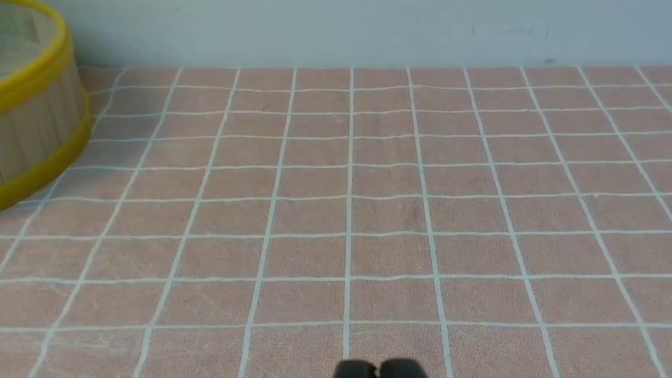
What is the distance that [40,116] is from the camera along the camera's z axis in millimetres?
434

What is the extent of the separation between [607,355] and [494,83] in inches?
11.28

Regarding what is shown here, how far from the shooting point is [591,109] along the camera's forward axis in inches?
19.95

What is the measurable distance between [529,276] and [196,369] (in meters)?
0.171

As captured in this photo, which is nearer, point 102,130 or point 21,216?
point 21,216

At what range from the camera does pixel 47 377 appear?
0.313 meters

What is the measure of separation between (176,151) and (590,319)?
288 mm

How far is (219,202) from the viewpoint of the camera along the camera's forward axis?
426 millimetres

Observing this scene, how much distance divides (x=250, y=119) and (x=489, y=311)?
0.251 metres

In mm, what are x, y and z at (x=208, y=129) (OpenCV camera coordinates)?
(-90, -42, 505)

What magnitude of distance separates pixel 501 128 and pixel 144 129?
251mm

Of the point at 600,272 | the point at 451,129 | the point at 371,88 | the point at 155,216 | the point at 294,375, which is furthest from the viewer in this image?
the point at 371,88

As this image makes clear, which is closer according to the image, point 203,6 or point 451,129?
point 451,129

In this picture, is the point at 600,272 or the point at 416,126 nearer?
the point at 600,272

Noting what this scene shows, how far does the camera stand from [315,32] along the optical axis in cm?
58.4

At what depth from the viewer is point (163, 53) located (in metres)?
0.601

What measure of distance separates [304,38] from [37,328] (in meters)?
0.334

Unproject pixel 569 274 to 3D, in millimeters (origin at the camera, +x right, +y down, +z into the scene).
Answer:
(119, 44, 356)

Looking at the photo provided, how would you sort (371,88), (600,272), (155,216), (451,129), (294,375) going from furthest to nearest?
(371,88) > (451,129) > (155,216) > (600,272) > (294,375)

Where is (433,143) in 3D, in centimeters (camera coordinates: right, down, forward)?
(6.6, -3.1, 47.4)

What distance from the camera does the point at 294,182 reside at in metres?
0.442

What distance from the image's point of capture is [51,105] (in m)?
0.443

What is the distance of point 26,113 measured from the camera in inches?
16.67
